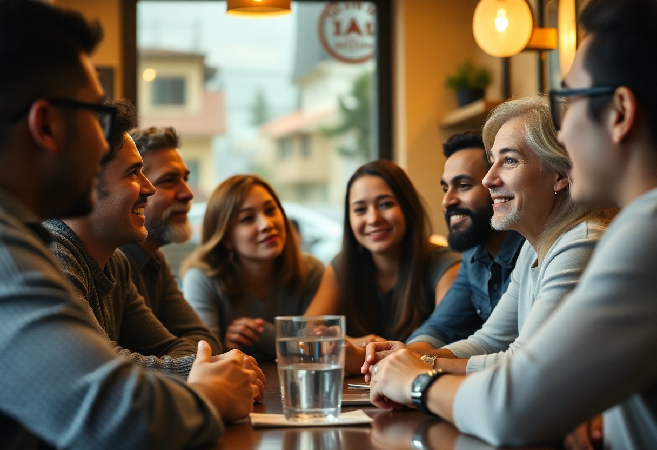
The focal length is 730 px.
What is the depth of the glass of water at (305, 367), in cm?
121.9
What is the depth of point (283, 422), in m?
1.229
